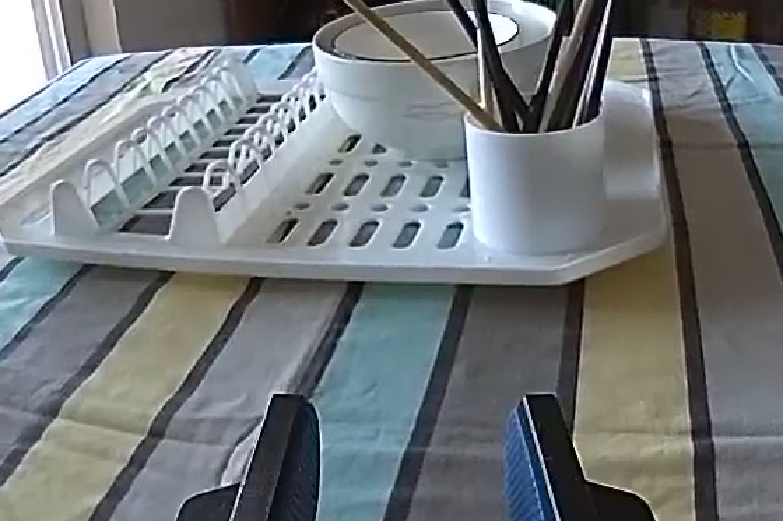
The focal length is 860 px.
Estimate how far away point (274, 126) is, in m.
0.59
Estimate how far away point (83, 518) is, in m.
0.28
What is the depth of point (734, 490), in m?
0.27
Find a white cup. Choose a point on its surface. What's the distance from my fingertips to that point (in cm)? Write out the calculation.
Where the fingertips would meet: at (412, 444), depth ≈ 12.9 cm
White cup: at (539, 186), depth ≈ 38.9 cm
Ahead = object depth - fingertip depth = 38.9 - 12.9 = 26.0 cm
Right of the fingertips ≈ 6.0 cm
Down from the fingertips ≈ -4.6 cm
Distance = √(ahead² + right² + down²) = √(26.0² + 6.0² + (-4.6)²) = 27.1 cm
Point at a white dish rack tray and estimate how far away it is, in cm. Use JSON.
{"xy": [252, 186], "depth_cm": 48.6}
